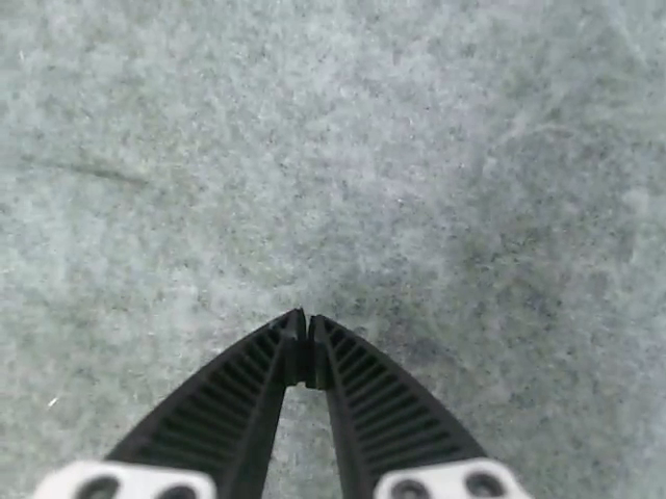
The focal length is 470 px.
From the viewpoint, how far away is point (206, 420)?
8.9cm

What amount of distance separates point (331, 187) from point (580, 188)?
75mm

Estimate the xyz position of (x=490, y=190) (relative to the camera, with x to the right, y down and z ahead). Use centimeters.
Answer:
(4.4, -1.8, 14.2)

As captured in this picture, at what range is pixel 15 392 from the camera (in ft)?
0.442

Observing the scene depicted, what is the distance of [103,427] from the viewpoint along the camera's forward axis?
134mm

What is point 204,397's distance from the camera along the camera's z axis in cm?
9.4

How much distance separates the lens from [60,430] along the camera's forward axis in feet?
0.439

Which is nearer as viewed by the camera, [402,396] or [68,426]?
[402,396]

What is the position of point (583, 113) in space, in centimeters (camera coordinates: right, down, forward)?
(7.3, -4.2, 14.4)

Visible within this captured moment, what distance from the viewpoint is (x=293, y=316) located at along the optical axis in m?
0.124

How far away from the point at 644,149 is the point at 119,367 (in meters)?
0.169

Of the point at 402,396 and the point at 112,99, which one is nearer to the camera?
the point at 402,396

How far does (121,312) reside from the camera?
138mm

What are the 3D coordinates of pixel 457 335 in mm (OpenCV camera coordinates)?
(33, 25, 137)

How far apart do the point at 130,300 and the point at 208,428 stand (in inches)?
2.59

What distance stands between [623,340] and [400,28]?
0.116 metres

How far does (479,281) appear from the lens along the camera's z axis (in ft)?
0.455

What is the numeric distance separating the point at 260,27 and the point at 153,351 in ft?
0.341

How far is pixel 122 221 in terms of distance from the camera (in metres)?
0.140

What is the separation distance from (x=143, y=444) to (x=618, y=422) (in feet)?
0.417

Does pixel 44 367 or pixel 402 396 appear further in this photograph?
pixel 44 367
